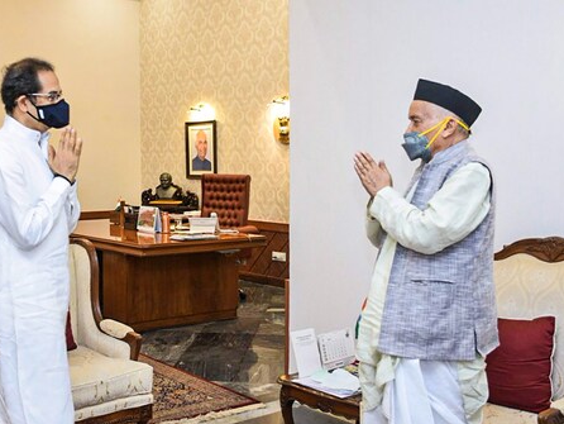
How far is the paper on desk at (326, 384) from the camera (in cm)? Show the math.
Opposite edges: (292, 380), (359, 391)
True size ≈ 30.6 cm
Size in the image = √((359 - 292)² + (391 - 380)²) = 68 px
Focal length ≈ 740 px
Distance from the camera = focal length · true size / size in the image = 740 · 30.6 / 68 = 333.0 cm
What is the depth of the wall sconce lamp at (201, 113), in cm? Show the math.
Opposite edges: (187, 112), (215, 112)
True size ≈ 37.2 cm
Size in the image = 215 - 187 = 28 px
Distance from the camera = focal length · true size / size in the image = 740 · 37.2 / 28 = 983.1 cm
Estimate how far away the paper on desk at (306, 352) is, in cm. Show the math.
Opposite edges: (301, 329), (310, 375)
True size ≈ 22.0 cm
Size in the image = √((310 - 301)² + (375 - 329)²) = 47 px
Distance from the camera = focal length · true size / size in the image = 740 · 22.0 / 47 = 346.4 cm
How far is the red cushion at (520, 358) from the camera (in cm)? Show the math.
Opposite edges: (521, 319), (521, 410)
True size ≈ 35.2 cm
Size in the image = 410 - 319 = 91 px
Distance from the camera = focal length · true size / size in the image = 740 · 35.2 / 91 = 286.2 cm
